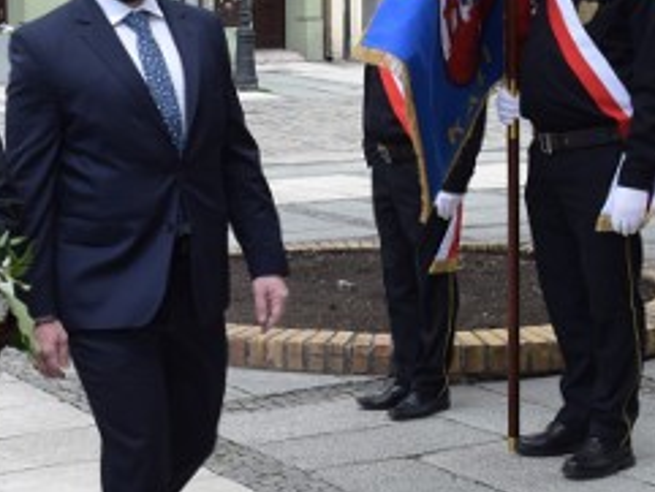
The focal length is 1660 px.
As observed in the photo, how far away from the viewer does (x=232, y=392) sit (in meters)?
7.20

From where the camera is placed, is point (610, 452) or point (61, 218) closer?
point (61, 218)

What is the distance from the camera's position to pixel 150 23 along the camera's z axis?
4.18m

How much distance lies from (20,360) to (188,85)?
3.95 m

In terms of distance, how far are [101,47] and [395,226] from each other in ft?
9.67

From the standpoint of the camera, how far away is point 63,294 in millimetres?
4081

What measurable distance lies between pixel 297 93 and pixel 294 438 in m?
18.0

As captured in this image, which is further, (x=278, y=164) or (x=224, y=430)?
(x=278, y=164)

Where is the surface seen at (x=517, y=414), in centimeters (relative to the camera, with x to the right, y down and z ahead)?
(70, 62, 621)

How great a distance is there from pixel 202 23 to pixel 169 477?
3.79ft

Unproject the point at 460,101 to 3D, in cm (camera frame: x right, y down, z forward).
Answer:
(49, -53, 607)

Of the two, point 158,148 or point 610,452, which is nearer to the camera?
point 158,148

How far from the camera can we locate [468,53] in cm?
606

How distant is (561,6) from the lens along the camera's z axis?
5.90 m

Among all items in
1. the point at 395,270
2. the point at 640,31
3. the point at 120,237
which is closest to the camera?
the point at 120,237

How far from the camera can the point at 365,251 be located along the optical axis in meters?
9.76

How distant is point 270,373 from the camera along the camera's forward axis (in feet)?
24.8

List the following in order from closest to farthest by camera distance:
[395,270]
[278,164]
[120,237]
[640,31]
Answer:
[120,237]
[640,31]
[395,270]
[278,164]

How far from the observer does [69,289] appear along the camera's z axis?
13.4 ft

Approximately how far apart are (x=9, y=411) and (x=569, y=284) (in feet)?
7.85

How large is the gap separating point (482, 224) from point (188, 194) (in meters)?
8.02

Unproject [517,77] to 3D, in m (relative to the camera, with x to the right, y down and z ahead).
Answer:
(0.70, -0.62, 6.08)

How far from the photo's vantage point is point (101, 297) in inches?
159
